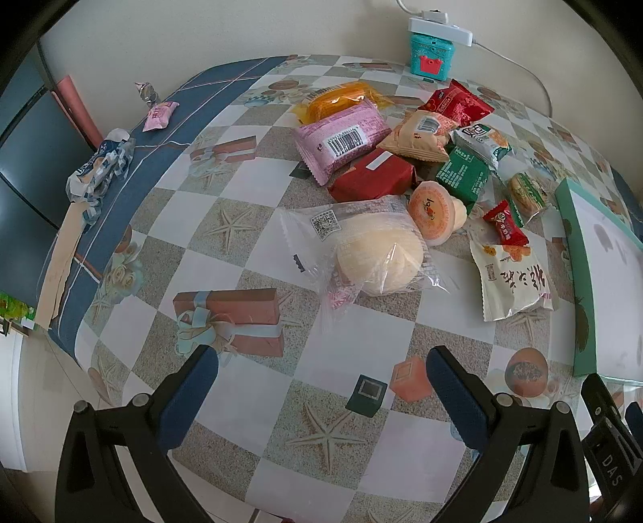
- Could you check which is nearer to the camera, point (176, 102) or the dark red pack @ (372, 175)? Answer in a sentence.
- Comparing point (176, 102) and the dark red pack @ (372, 175), the smaller distance from the camera belongs to the dark red pack @ (372, 175).
- Assess if point (232, 91) is at a larger distance from the camera than the pink pack @ (342, 139).
- yes
- Give me the depth of the orange jelly cup @ (436, 217). Report lengths in cm. Answer in a sentence.
- The distance from the camera to the orange jelly cup @ (436, 217) is 16.0 centimetres.
- Looking at this photo, what's the depth of the green pack @ (462, 175) (cm)? Answer in a sentence.
- The green pack @ (462, 175) is at a depth of 17.5 centimetres.
